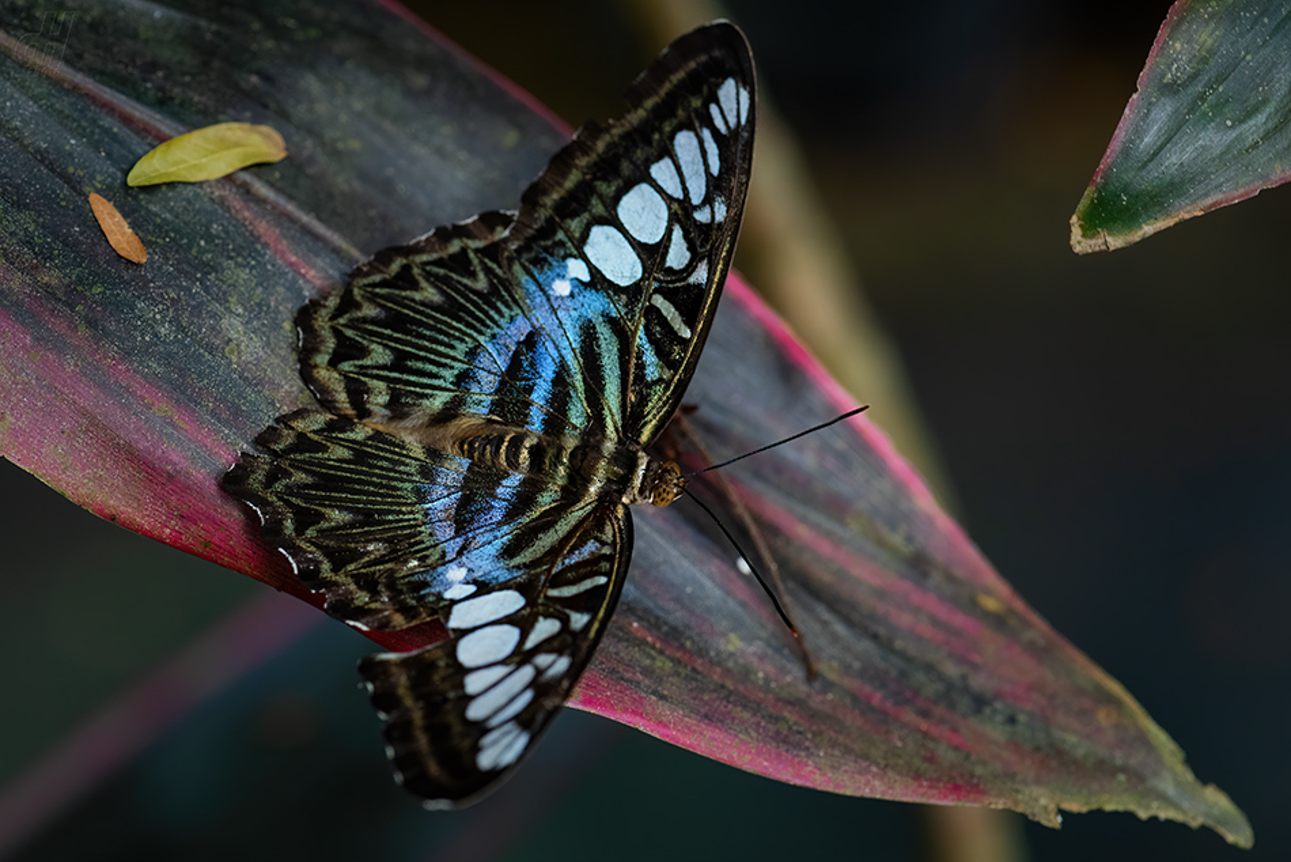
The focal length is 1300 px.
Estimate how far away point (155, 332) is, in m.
0.121
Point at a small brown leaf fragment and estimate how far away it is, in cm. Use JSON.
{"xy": [208, 154], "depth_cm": 12.8}
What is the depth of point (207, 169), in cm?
12.8
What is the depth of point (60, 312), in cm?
11.7
